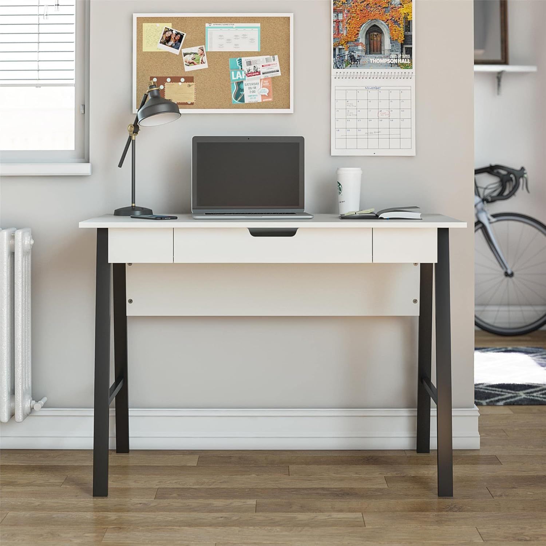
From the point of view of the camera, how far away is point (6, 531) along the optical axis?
158 centimetres

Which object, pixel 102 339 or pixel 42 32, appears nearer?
pixel 102 339

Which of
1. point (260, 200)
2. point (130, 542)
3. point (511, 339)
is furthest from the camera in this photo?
point (511, 339)

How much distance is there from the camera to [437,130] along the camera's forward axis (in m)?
2.10

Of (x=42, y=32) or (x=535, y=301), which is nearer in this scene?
(x=42, y=32)

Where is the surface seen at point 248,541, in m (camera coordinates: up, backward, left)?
(-0.70, -1.53, 0.07)

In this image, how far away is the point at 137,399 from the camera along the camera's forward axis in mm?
2162

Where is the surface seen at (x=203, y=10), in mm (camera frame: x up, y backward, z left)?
(932, -2078, 246)

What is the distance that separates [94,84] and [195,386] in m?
1.14

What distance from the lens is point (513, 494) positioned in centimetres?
177

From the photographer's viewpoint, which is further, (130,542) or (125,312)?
(125,312)

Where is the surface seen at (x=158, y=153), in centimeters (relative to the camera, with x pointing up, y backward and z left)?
(43, -212, 41)

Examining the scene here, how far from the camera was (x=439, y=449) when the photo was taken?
178 centimetres

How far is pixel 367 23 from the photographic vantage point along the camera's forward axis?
207 cm

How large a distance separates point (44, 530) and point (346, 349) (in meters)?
1.14

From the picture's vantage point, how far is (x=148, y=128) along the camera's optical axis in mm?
2109

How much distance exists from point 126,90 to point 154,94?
0.27 metres

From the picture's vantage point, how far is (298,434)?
2.13m

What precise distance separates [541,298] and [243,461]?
2712mm

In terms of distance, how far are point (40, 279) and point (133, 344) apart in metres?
0.41

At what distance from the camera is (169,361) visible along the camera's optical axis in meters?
2.15

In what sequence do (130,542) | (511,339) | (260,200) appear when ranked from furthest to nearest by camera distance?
(511,339)
(260,200)
(130,542)

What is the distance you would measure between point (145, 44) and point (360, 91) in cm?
78
